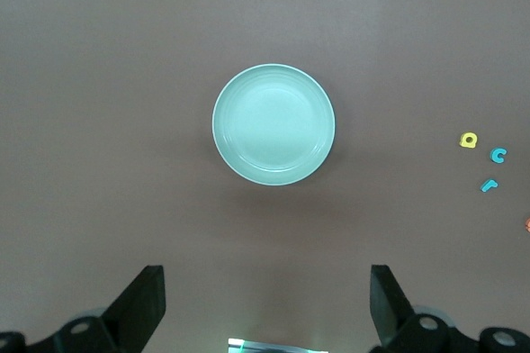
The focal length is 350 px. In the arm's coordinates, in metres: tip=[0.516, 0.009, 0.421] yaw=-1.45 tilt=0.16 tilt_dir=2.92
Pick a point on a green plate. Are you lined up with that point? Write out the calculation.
Green plate: pixel (273, 118)
Spot straight below the gripper: (297, 117)
Gap right in the picture ≈ -0.040 m
Gap up in the picture ≈ -0.001 m
Picture right, in the arm's axes = (cos(yaw), sin(yaw)) = (cos(-1.45), sin(-1.45)) = (0.121, -0.993)
Picture up, in the arm's axes = (-sin(yaw), cos(yaw)) = (0.993, 0.121)
Move = gap right × picture right + gap up × picture up = -0.040 × (0.121, -0.993) + (-0.001) × (0.993, 0.121) = (-0.006, 0.040) m
Target = tip + move = (0.516, 0.009) + (-0.006, 0.040) = (0.510, 0.049) m
Distance to move = √((-0.006)² + 0.040²) = 0.040 m
Lined up (within 0.02 m)? 0.040 ≥ 0.02, so no
